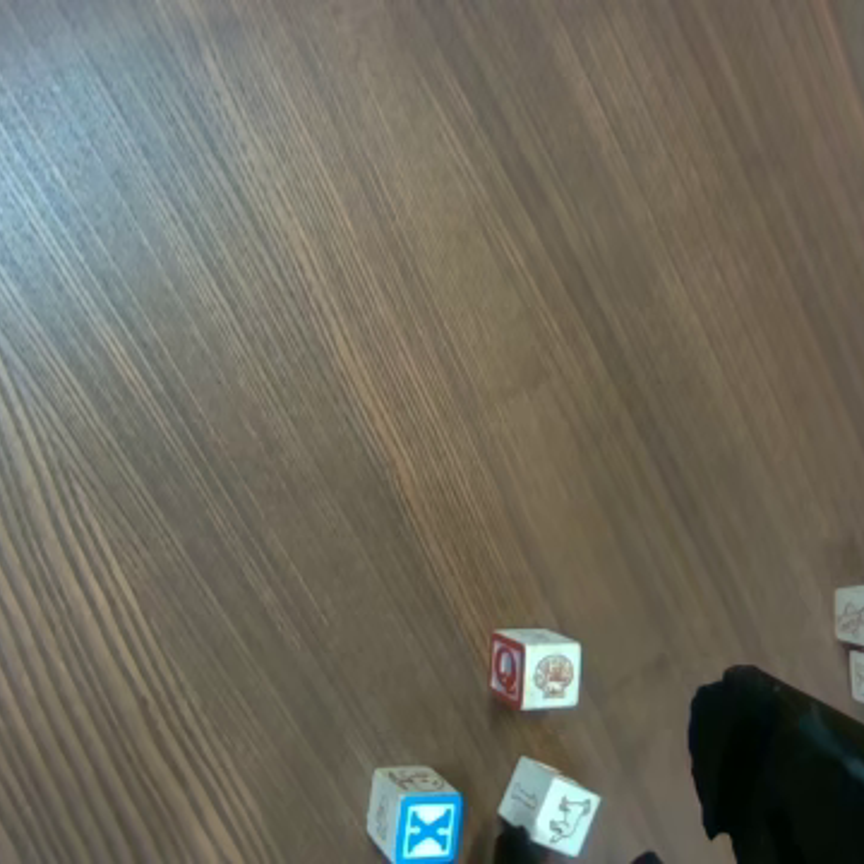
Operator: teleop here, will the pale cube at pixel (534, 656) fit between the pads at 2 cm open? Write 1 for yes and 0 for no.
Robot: 0
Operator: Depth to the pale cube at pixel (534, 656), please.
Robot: 35.0 cm
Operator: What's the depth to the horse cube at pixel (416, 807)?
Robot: 32.8 cm
